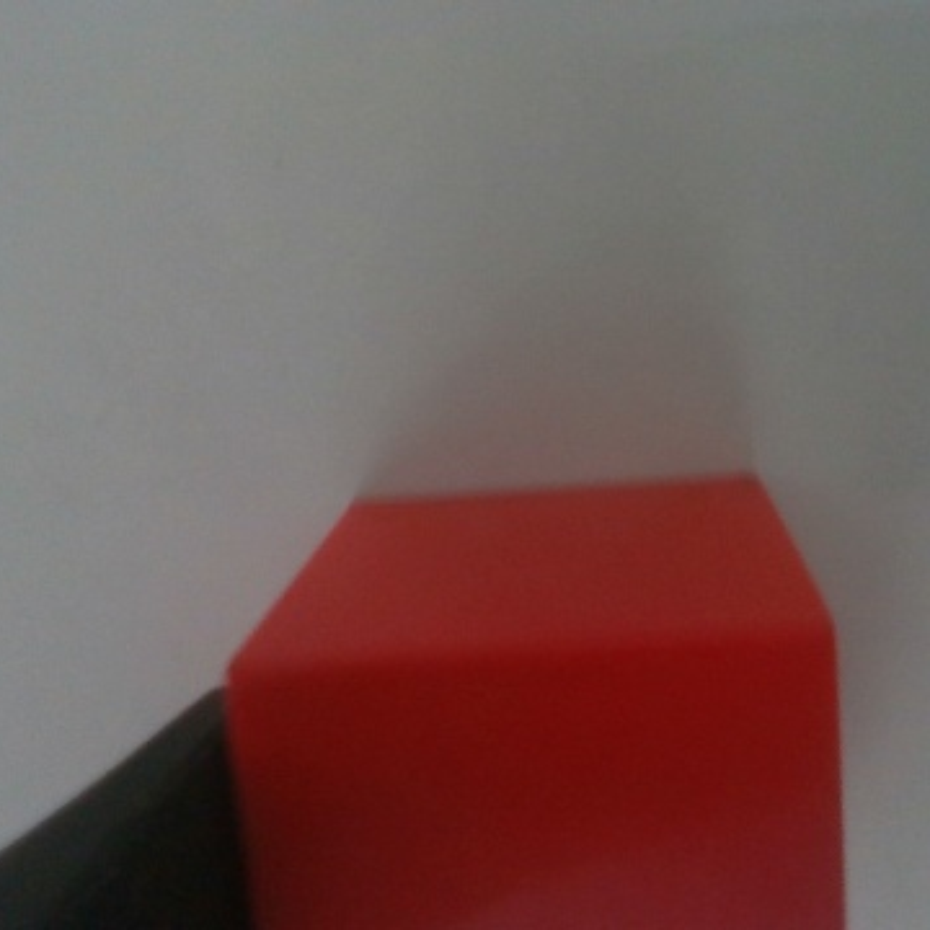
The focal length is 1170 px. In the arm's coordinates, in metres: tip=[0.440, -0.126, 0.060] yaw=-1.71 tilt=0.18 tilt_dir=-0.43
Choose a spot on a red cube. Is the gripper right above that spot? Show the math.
Red cube: at (538, 698)
Going straight down, the gripper lands at: (640, 770)
Error right in the picture: about -0.009 m
Error up in the picture: about 0.015 m
Picture right, in the arm's axes = (cos(yaw), sin(yaw)) = (cos(-1.71), sin(-1.71)) = (-0.139, -0.990)
Picture up, in the arm's axes = (-sin(yaw), cos(yaw)) = (0.990, -0.139)
Move = error right * picture right + error up * picture up = -0.009 * (-0.139, -0.990) + 0.015 * (0.990, -0.139) = (0.016, 0.007) m
Target = tip + move = (0.440, -0.126) + (0.016, 0.007) = (0.456, -0.119) m
Length of the move = sqrt(0.016^2 + 0.007^2) = 0.017 m
Lined up (within 0.02 m)? 0.017 < 0.02, so yes
